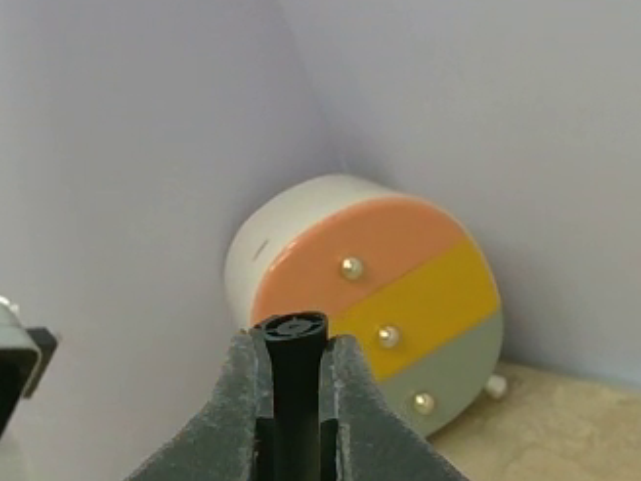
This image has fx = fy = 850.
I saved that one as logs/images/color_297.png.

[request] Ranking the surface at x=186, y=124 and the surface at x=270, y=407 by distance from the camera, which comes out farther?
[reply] surface at x=186, y=124
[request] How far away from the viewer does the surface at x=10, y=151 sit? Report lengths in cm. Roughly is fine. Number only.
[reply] 75
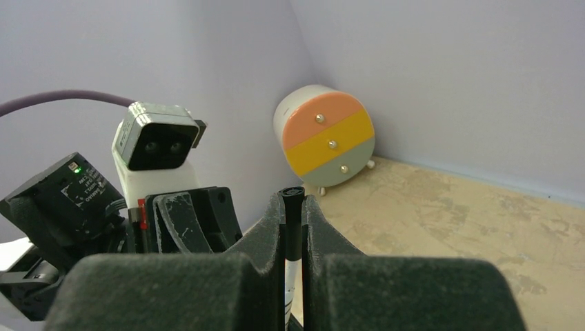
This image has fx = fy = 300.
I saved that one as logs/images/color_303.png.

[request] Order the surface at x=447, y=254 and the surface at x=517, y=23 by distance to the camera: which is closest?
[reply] surface at x=517, y=23
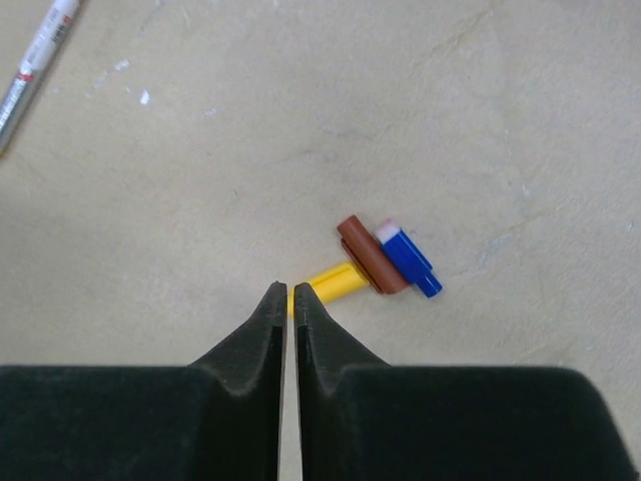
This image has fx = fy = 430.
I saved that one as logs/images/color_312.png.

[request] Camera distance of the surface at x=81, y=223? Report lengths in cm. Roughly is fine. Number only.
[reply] 23
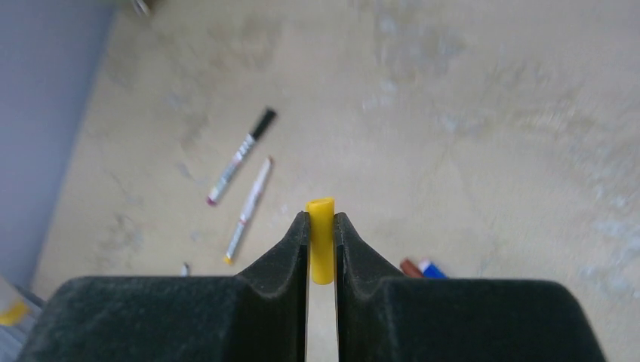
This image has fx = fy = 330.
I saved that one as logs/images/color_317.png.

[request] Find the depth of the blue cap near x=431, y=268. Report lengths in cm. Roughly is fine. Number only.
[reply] 28
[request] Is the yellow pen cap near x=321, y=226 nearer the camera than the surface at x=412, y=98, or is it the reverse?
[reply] yellow pen cap near x=321, y=226
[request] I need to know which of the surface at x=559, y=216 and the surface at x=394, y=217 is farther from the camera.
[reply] surface at x=394, y=217
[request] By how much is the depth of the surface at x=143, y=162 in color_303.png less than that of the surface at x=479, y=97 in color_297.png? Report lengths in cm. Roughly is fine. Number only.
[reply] 57
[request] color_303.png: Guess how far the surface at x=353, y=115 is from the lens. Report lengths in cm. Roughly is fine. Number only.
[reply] 72
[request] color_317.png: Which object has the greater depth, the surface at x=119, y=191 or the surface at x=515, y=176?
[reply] surface at x=119, y=191
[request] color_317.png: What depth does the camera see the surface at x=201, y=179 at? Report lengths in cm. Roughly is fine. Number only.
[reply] 43
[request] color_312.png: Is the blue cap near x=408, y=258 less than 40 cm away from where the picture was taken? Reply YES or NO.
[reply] YES.
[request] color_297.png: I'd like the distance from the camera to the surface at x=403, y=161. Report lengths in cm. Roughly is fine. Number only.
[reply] 89
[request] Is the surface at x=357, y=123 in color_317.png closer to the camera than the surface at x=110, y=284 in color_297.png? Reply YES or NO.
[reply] YES.
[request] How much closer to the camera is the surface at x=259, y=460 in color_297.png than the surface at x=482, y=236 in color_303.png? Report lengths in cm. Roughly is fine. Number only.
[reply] 44
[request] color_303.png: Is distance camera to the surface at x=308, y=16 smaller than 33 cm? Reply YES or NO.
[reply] NO.
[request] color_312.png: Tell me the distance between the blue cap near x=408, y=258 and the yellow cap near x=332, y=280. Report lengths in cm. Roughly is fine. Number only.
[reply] 4
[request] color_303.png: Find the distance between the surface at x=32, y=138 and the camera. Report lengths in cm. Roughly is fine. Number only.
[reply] 57
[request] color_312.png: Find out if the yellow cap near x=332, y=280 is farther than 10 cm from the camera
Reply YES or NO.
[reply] YES.
